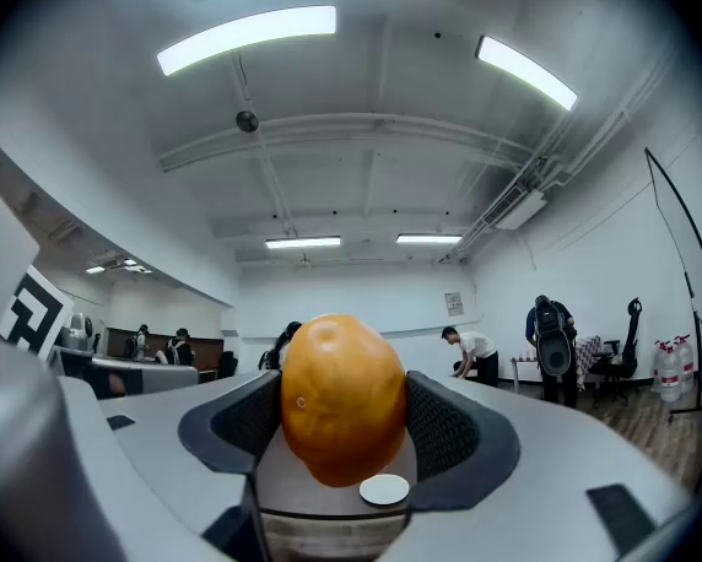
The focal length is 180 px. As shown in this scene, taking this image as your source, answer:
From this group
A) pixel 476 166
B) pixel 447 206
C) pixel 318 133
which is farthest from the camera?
pixel 447 206

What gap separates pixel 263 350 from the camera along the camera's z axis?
13.627 ft

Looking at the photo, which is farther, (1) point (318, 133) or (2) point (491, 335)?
(2) point (491, 335)

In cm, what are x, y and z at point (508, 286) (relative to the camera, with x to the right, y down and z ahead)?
(358.7, 11.6, 358.0)

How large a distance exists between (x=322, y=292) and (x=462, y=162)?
3988mm

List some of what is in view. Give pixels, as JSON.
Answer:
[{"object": "orange", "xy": [344, 396]}, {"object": "small white plate", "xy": [385, 491]}]

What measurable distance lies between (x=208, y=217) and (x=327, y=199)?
250.9 centimetres

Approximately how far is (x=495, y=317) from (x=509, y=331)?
55.1cm

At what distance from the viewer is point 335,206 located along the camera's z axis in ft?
11.177

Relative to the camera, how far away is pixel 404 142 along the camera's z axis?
7.009 feet

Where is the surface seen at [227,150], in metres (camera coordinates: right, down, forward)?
(-1.635, -1.775, 1.920)

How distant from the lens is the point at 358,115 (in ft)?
5.993

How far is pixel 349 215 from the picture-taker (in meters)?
3.623

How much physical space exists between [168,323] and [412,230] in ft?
23.465

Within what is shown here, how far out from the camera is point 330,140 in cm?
204.3

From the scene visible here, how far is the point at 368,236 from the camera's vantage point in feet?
13.769

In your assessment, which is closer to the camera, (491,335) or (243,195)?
(243,195)

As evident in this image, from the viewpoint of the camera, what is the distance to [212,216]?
319.6 centimetres
